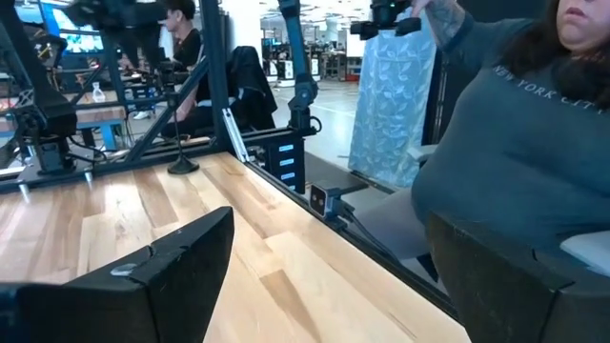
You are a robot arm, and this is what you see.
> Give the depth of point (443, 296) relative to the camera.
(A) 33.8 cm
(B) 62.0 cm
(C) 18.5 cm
(A) 33.8 cm
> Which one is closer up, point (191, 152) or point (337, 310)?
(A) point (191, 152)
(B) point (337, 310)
(B) point (337, 310)
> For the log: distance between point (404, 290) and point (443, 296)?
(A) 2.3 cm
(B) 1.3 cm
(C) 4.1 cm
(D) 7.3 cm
(C) 4.1 cm
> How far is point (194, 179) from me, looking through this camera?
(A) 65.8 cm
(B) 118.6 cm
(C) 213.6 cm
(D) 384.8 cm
(A) 65.8 cm
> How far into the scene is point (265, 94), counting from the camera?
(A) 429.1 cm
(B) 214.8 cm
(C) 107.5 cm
(B) 214.8 cm
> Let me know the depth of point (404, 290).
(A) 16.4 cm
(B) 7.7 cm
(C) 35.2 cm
(C) 35.2 cm
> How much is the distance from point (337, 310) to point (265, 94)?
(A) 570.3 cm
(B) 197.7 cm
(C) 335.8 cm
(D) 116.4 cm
(B) 197.7 cm
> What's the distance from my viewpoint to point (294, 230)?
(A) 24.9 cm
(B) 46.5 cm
(B) 46.5 cm
